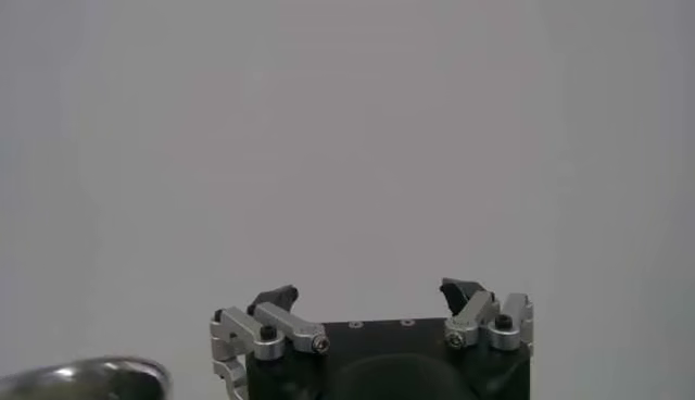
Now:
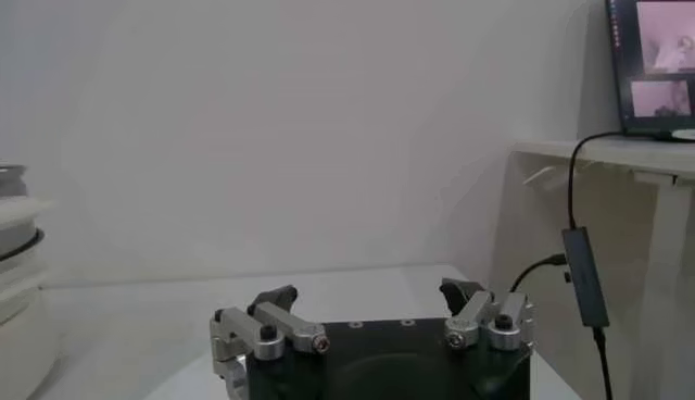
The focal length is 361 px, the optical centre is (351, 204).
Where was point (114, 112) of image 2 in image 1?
[247, 255]
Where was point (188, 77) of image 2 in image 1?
[323, 212]
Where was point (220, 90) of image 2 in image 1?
[359, 223]
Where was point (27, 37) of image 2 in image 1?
[171, 188]
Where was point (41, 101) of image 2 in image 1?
[181, 249]
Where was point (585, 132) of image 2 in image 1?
out of view
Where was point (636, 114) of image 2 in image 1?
out of view
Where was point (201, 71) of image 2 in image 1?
[337, 203]
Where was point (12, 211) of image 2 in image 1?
out of view
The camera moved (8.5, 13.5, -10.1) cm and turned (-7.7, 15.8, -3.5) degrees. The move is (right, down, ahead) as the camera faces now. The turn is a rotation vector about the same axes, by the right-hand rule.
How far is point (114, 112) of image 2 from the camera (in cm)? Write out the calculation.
In image 1: (247, 255)
Lens distortion: small
Without the rotation = (247, 255) rotated by (7.7, -15.8, 3.5) degrees = (126, 199)
Disparity in y = 199 - 112 = 87 px
Pixels from centre = 199 - 204 = -5 px
Depth = (focal length * move down - pixels from centre * move ahead) / disparity = (361 * 13.5 - (-5) * (-10.1)) / 87 = (4873.5 - 50.5) / 87 = 4823 / 87 = 55.4 cm
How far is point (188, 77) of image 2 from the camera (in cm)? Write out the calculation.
In image 1: (323, 212)
Lens distortion: small
Without the rotation = (323, 212) rotated by (7.7, -15.8, 3.5) degrees = (218, 157)
Disparity in y = 157 - 77 = 80 px
Pixels from centre = 157 - 204 = -47 px
Depth = (focal length * move down - pixels from centre * move ahead) / disparity = (361 * 13.5 - (-47) * (-10.1)) / 80 = (4873.5 - 474.7) / 80 = 4398.8 / 80 = 55.0 cm
